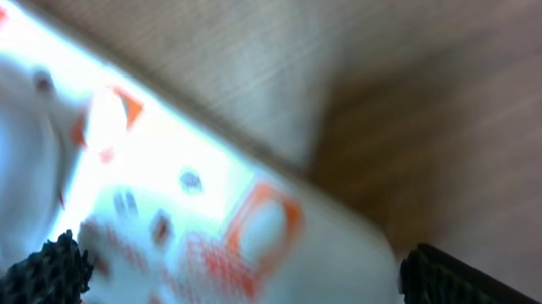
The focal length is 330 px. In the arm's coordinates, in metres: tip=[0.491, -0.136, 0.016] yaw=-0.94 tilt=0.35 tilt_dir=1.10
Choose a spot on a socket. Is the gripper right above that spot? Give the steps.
Socket: pixel (184, 190)
Spot straight below the gripper: (251, 258)
Error right in the picture ~ -0.017 m
Error up in the picture ~ 0.020 m
Picture right, in the arm's axes = (cos(yaw), sin(yaw)) = (cos(-0.94), sin(-0.94)) = (0.590, -0.808)
Picture up, in the arm's axes = (-sin(yaw), cos(yaw)) = (0.808, 0.590)
Move = error right * picture right + error up * picture up = -0.017 * (0.590, -0.808) + 0.020 * (0.808, 0.590) = (0.006, 0.026) m
Goal = tip + move = (0.491, -0.136) + (0.006, 0.026) = (0.497, -0.110) m
Distance to move = sqrt(0.006**2 + 0.026**2) = 0.027 m
Lined up (within 0.02 m)? 0.027 >= 0.02, so no
